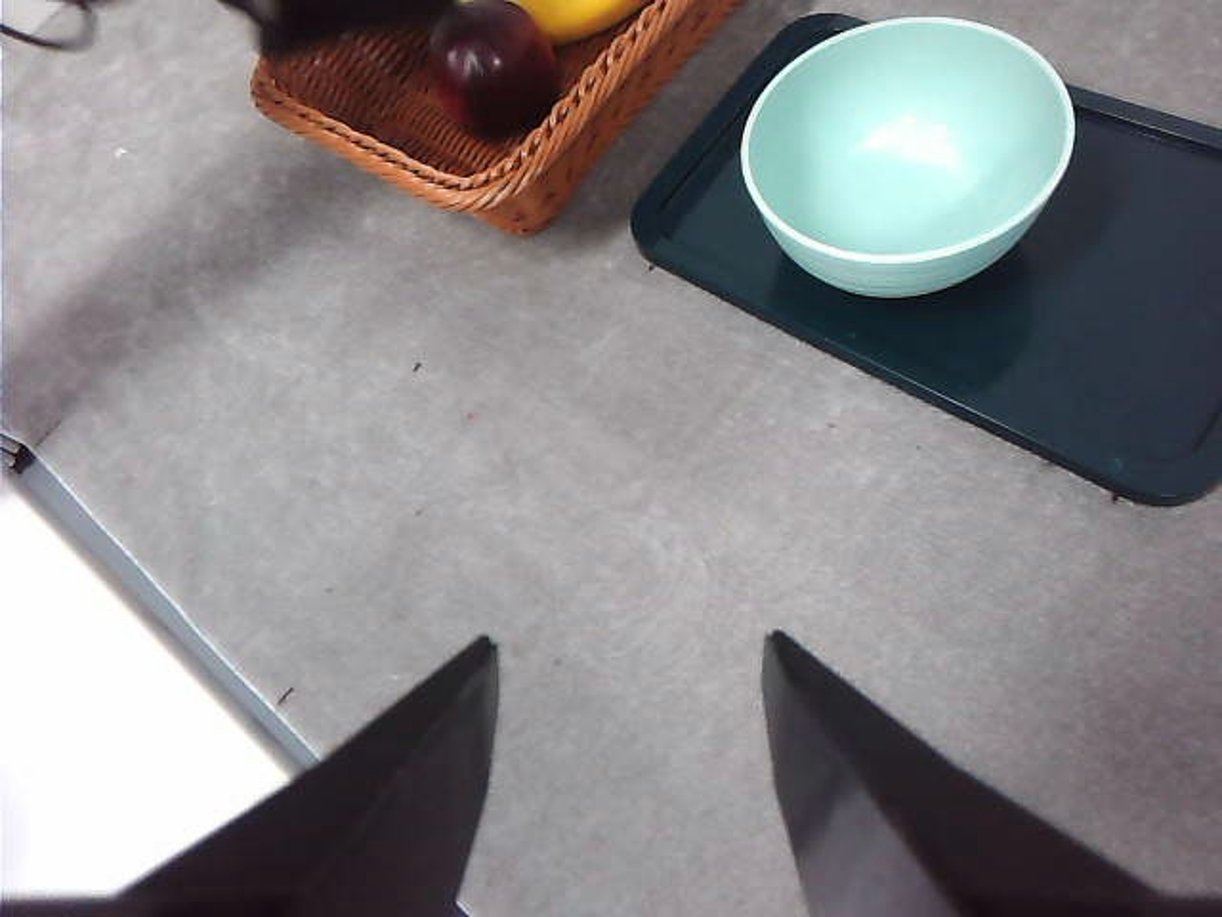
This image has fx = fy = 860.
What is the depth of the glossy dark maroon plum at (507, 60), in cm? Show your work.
Actual size ≈ 5.9 cm
Opposite edges: (436, 83), (551, 47)
Apparent size = √((551 − 436)² + (83 − 47)²) = 121 px
Distance = focal length × actual size / apparent size = 860 × 5.9 / 121 = 41.9 cm
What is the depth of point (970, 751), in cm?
28.6
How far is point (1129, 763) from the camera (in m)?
0.273
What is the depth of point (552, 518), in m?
0.360
